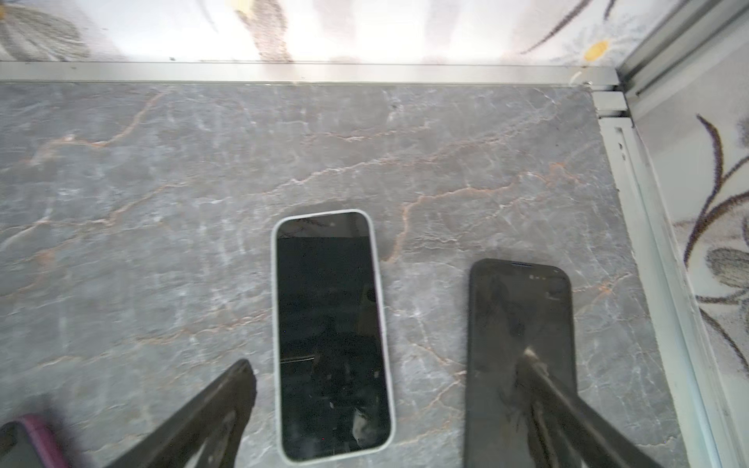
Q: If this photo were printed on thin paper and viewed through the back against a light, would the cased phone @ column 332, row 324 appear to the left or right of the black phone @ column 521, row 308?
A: Right
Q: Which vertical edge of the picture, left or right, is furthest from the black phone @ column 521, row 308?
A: Left
